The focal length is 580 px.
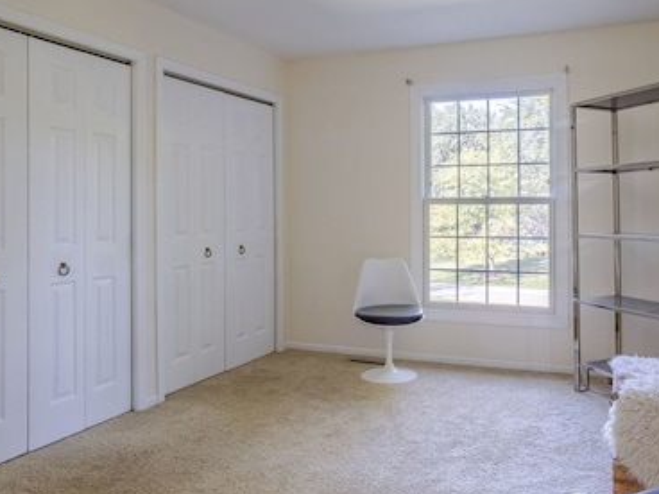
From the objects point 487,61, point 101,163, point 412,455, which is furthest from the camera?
point 487,61

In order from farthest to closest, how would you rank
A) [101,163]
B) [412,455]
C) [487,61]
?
[487,61]
[101,163]
[412,455]

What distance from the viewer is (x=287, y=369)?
4427mm

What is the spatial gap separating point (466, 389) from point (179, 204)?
2.26 m

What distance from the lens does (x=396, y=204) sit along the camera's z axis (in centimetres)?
454

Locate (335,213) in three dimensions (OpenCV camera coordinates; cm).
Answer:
(7, -28, 480)

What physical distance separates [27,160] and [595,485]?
10.0ft

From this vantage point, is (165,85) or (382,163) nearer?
(165,85)

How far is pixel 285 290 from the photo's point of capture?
198 inches

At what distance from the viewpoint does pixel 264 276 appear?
4.84 meters

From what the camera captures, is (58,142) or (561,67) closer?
(58,142)

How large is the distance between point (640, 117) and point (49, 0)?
3.57 meters

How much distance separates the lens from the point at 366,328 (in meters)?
4.70

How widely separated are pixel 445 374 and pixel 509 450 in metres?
1.32

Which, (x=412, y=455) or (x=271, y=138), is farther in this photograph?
(x=271, y=138)

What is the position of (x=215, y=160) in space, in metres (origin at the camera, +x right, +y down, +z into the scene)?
(-0.79, -0.63, 4.28)

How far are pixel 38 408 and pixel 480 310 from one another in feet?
9.33

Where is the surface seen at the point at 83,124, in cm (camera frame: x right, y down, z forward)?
(-131, -67, 332)

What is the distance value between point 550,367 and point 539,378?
7.6 inches

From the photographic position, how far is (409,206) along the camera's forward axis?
4489mm

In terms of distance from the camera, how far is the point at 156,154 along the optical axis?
147 inches

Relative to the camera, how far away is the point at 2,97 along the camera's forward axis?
294 cm

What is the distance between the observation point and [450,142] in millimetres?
4401
